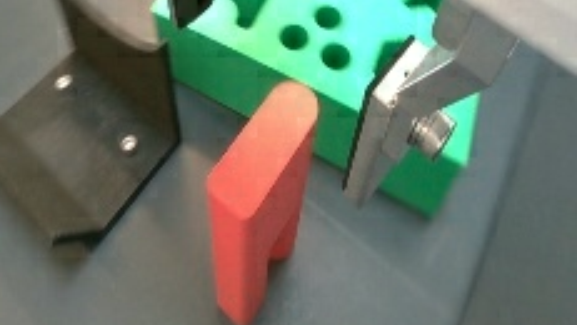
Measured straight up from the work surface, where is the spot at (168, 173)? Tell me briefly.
It's 0.0 cm up.
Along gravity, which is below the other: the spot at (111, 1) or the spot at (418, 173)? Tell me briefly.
The spot at (111, 1) is lower.
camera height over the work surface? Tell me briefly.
It's 23.7 cm up.
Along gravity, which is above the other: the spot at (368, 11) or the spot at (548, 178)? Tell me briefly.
The spot at (368, 11) is higher.
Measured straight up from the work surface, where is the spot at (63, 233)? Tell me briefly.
Its height is 3.2 cm.
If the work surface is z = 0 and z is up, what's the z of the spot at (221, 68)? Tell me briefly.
Its height is 3.1 cm.
